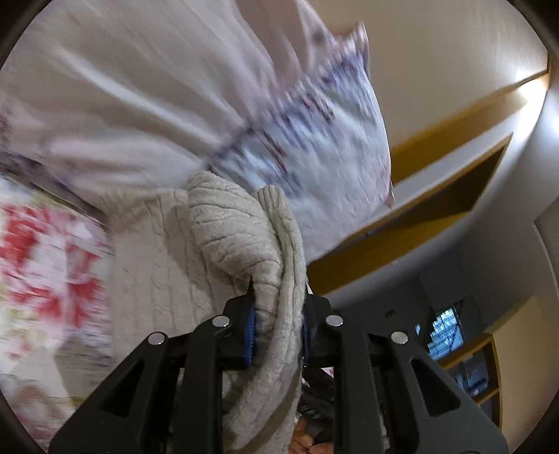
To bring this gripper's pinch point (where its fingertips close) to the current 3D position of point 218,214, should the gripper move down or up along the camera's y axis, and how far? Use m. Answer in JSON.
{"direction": "up", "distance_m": 0.042}

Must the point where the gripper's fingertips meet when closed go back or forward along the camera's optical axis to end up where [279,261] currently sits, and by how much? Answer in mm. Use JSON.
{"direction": "back", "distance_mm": 27}

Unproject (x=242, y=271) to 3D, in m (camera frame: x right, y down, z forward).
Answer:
(-0.018, 0.022, 0.108)

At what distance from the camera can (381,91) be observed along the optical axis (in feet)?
1.098

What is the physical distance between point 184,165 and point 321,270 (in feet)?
5.866

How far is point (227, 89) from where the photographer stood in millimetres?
172

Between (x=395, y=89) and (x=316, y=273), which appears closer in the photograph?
(x=395, y=89)

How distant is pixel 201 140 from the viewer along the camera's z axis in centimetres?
21.3

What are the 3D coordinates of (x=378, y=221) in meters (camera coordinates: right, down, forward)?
(0.410, -0.032, 0.811)

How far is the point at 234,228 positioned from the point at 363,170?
1.130ft

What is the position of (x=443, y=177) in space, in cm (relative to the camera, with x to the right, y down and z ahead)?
(67.5, -20.9, 66.6)

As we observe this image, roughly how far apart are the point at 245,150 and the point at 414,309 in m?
4.805

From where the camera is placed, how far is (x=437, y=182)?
0.682 m

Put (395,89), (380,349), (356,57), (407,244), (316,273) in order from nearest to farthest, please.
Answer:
(380,349) < (356,57) < (395,89) < (407,244) < (316,273)

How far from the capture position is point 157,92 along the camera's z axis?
0.129 metres

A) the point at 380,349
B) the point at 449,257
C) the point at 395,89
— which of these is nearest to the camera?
the point at 380,349

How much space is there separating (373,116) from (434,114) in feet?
0.940

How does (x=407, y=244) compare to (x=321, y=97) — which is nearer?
(x=321, y=97)

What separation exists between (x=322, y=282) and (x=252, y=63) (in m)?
1.847

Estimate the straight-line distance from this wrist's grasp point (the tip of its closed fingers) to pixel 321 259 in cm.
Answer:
184.0

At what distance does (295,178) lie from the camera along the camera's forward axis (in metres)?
0.320

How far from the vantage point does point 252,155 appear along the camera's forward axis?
28.3cm

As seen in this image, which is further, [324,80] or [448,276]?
[448,276]

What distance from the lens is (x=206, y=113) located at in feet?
0.601

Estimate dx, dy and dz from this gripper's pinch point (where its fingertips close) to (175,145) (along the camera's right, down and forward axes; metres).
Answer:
(-0.106, -0.122, 0.062)

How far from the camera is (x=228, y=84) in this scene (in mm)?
166

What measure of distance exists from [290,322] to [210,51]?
0.197 meters
